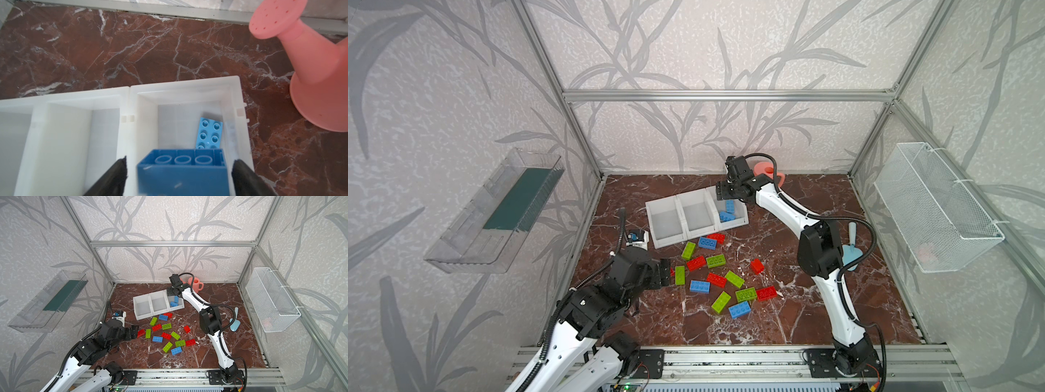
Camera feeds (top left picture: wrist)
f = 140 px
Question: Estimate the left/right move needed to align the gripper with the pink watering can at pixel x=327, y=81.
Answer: right by 6.0 in

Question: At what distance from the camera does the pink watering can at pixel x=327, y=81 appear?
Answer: 5.5 in

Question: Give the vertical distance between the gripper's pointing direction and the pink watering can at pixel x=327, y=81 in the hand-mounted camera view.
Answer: up by 1.1 in

